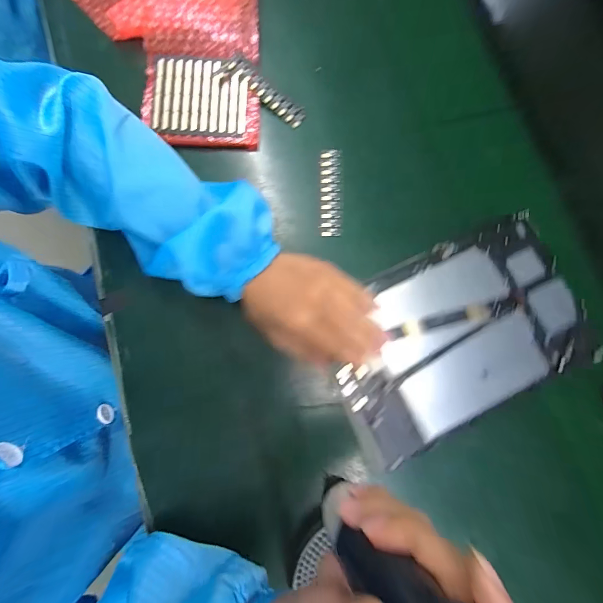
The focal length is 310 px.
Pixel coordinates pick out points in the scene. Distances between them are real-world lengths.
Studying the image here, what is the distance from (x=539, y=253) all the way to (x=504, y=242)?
3.7 cm

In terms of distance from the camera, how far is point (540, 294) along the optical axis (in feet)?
0.967

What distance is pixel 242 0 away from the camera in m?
0.334

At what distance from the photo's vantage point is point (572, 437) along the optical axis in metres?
0.318

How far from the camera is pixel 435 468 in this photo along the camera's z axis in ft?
0.921

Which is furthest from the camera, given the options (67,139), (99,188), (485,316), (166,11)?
(166,11)

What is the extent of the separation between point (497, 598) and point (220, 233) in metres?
0.238

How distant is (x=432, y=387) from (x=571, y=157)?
787 mm

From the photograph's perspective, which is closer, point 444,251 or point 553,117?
point 444,251

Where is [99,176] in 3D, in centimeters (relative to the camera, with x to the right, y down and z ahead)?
(-16.3, -10.2, 25.2)

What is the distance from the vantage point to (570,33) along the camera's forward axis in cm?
53.8

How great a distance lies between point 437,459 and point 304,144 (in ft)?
2.039

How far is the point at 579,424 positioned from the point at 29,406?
492 mm

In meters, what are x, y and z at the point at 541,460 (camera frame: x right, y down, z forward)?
(0.230, 0.152, 0.307)

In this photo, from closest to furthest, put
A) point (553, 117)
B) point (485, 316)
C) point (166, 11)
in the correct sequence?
point (485, 316) < point (166, 11) < point (553, 117)

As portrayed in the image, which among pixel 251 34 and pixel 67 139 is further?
pixel 251 34

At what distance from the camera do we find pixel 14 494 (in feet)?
0.718

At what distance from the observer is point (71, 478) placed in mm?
268

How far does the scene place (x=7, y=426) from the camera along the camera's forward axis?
8.65 inches

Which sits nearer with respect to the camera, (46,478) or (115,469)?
(46,478)

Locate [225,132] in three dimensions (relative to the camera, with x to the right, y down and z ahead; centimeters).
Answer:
(-8.1, -18.2, 32.9)

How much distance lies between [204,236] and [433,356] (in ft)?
0.734

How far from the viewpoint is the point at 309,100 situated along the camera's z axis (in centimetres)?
62.6
